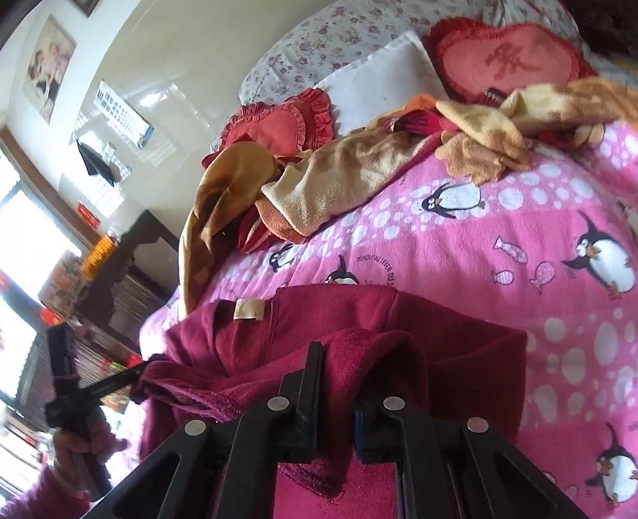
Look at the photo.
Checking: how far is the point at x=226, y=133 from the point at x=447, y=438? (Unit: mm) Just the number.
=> 965
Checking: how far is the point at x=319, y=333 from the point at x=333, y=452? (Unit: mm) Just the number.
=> 98
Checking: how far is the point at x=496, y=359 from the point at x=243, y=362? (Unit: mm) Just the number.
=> 193
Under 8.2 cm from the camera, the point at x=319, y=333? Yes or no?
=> no
